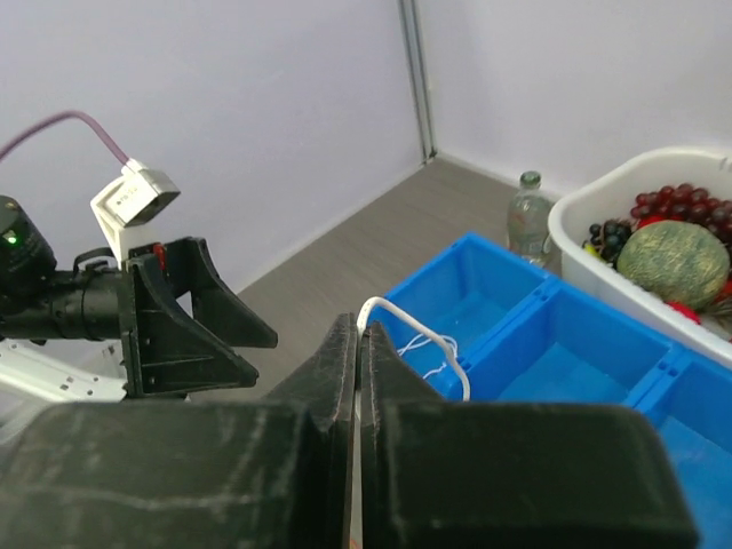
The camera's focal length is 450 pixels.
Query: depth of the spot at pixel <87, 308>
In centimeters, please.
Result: 33.1cm
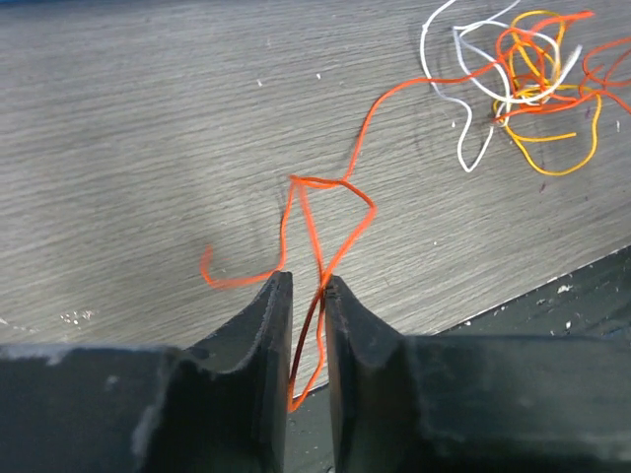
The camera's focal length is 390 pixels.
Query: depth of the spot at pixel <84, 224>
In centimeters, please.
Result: 18.1cm
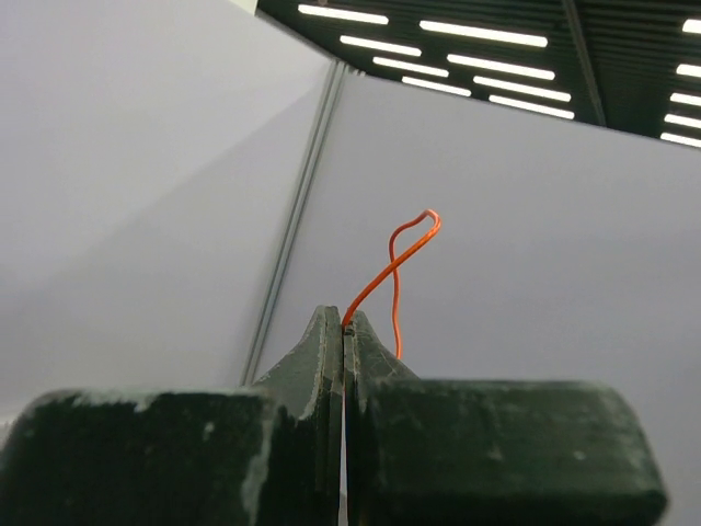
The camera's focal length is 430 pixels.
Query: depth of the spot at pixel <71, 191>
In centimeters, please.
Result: 66.7cm
